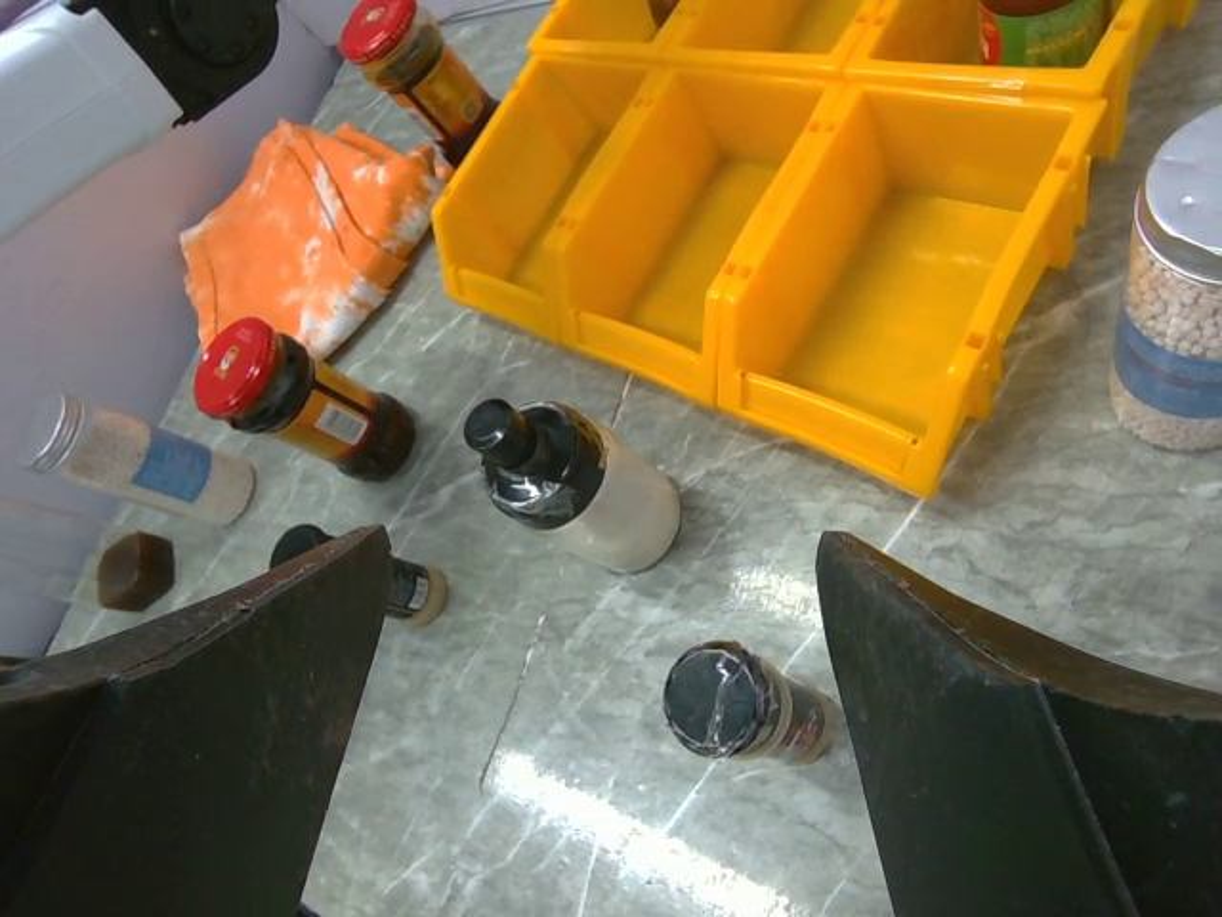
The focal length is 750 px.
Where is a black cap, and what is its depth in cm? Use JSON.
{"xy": [718, 696], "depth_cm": 27.1}
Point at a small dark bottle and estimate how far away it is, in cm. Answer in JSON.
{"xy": [562, 476], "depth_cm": 33.6}
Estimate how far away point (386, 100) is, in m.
0.742
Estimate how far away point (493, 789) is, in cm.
41.9
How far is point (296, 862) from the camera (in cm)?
11.1
